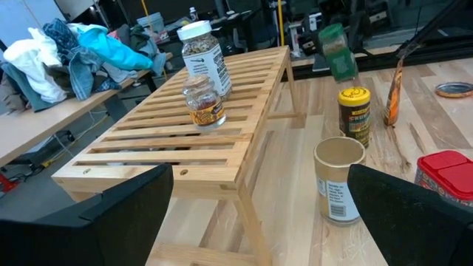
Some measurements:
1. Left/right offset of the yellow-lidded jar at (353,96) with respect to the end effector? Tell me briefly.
Maybe 18.1 centimetres right.
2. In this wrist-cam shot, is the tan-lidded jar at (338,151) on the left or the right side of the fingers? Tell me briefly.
Going by the photo, right.
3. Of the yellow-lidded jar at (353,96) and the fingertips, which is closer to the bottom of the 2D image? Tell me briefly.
The fingertips are closer to the bottom edge than the yellow-lidded jar at (353,96).
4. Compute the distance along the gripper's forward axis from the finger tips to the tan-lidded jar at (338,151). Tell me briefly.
19.4 centimetres ahead.
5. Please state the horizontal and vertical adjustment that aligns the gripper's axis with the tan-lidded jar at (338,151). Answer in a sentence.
Shift 12.3 centimetres right and 7.3 centimetres down.
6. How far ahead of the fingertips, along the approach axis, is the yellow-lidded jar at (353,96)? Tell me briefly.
About 29.9 centimetres, forward only.
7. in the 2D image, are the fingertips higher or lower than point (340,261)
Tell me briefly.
The fingertips are higher in the 2D image.
